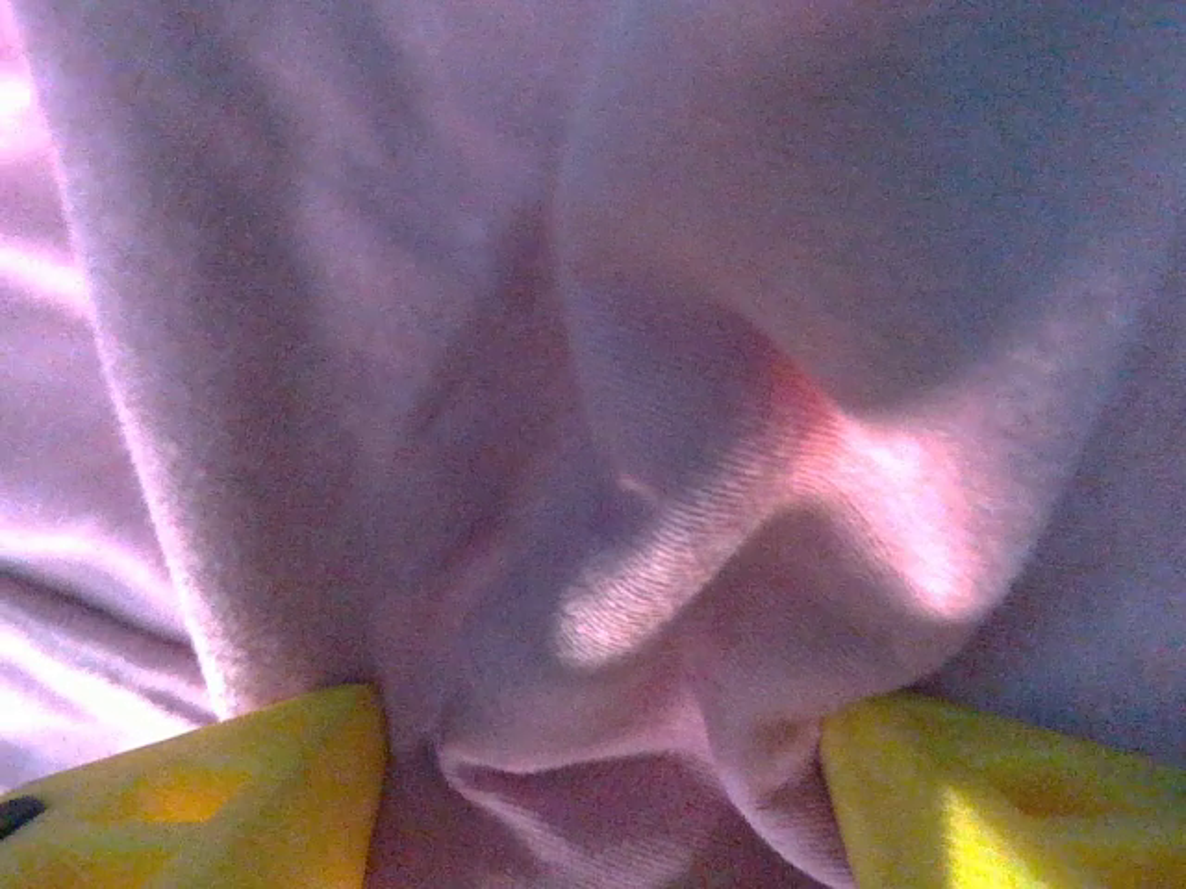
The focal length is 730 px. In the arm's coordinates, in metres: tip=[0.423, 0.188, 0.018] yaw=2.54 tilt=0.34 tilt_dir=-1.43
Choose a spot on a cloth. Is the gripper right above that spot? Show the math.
Cloth: pixel (630, 612)
Going straight down, the gripper lands at: (606, 721)
Offset right in the image ~ 0.005 m
Offset up in the image ~ 0.019 m
Image right, in the arm's axes = (cos(yaw), sin(yaw)) = (cos(2.54), sin(2.54)) = (-0.824, 0.566)
Image up, in the arm's axes = (-sin(yaw), cos(yaw)) = (-0.566, -0.824)
Move = offset right * image right + offset up * image up = 0.005 * (-0.824, 0.566) + 0.019 * (-0.566, -0.824) = (-0.015, -0.013) m
Target = tip + move = (0.423, 0.188) + (-0.015, -0.013) = (0.408, 0.175) m
Distance to move = sqrt((-0.015)**2 + (-0.013)**2) = 0.01985 m
Lined up (within 0.02 m)? 0.01985 < 0.02, so yes
